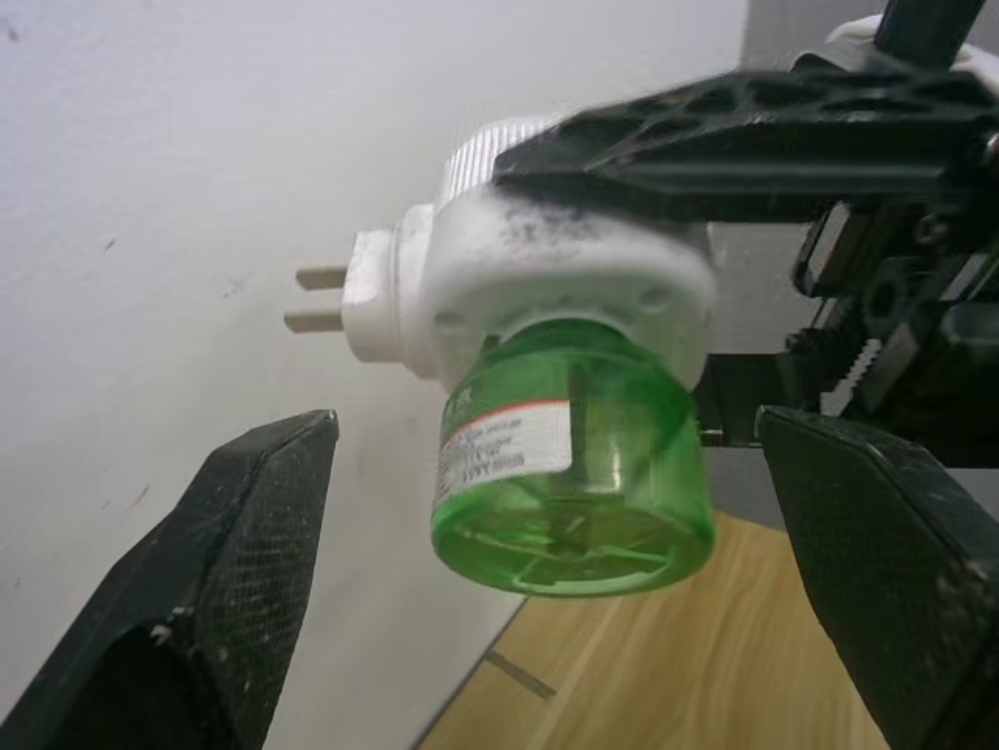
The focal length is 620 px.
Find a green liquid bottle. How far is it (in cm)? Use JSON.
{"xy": [570, 471], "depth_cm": 8.2}
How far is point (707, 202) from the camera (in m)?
0.093
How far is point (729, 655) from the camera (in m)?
0.370
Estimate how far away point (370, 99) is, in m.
0.216
